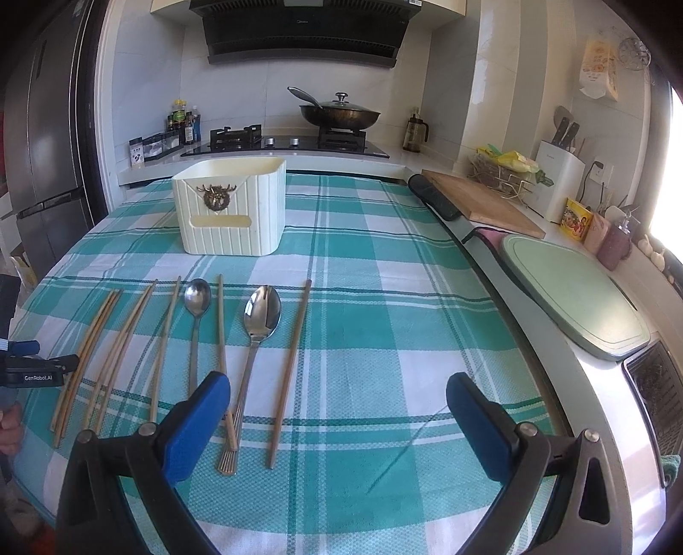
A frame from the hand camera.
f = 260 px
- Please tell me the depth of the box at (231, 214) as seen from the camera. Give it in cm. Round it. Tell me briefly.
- It's 33 centimetres away.
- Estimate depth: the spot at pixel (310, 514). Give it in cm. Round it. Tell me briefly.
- Maybe 14 centimetres.
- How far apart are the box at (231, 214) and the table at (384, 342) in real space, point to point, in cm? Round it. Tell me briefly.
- The distance is about 26 centimetres.
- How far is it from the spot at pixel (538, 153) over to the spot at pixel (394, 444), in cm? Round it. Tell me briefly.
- approx 93 centimetres
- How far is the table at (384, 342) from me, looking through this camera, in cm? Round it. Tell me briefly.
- 27 centimetres or so.
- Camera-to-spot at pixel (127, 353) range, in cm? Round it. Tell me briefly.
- I'd estimate 22 centimetres.
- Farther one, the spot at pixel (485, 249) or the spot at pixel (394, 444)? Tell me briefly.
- the spot at pixel (485, 249)
